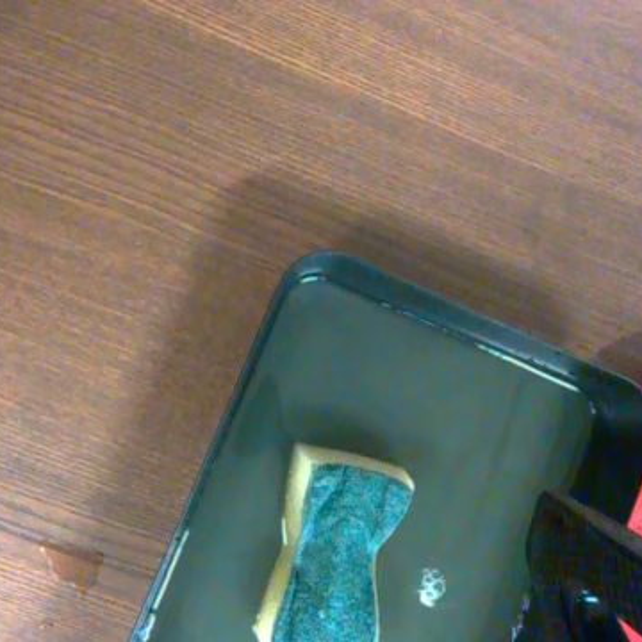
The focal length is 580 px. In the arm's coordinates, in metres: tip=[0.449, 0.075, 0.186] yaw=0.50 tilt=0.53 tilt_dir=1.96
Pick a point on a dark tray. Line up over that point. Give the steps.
Dark tray: pixel (391, 377)
Going straight down, the gripper lands at: (220, 417)
Gap right in the picture ≈ 0.086 m
Gap up in the picture ≈ 0.020 m
Picture right, in the arm's axes = (cos(yaw), sin(yaw)) = (cos(0.50), sin(0.50)) = (0.878, 0.479)
Picture up, in the arm's axes = (-sin(yaw), cos(yaw)) = (-0.479, 0.878)
Move = gap right × picture right + gap up × picture up = 0.086 × (0.878, 0.479) + 0.020 × (-0.479, 0.878) = (0.066, 0.059) m
Goal = tip + move = (0.449, 0.075) + (0.066, 0.059) = (0.515, 0.134) m
Length of the move = √(0.066² + 0.059²) = 0.089 m
Already lined up (within 0.02 m)? 0.089 ≥ 0.02, so no
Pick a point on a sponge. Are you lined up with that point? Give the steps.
Sponge: pixel (346, 489)
Going straight down, the gripper lands at: (220, 417)
Gap right in the picture ≈ 0.057 m
Gap up in the picture ≈ -0.030 m
Picture right, in the arm's axes = (cos(yaw), sin(yaw)) = (cos(0.50), sin(0.50)) = (0.878, 0.479)
Picture up, in the arm's axes = (-sin(yaw), cos(yaw)) = (-0.479, 0.878)
Move = gap right × picture right + gap up × picture up = 0.057 × (0.878, 0.479) + (-0.030) × (-0.479, 0.878) = (0.064, 0.001) m
Goal = tip + move = (0.449, 0.075) + (0.064, 0.001) = (0.513, 0.076) m
Length of the move = √(0.064² + 0.001²) = 0.064 m
Lined up (within 0.02 m)? 0.064 ≥ 0.02, so no
